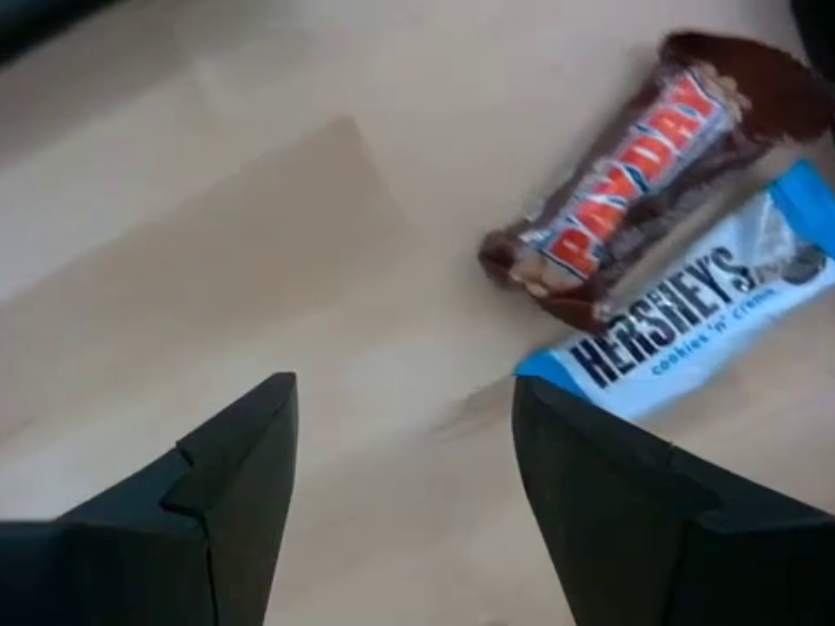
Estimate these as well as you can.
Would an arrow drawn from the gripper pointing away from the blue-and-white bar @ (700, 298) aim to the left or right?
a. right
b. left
b.
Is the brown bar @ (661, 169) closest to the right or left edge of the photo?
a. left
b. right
b.
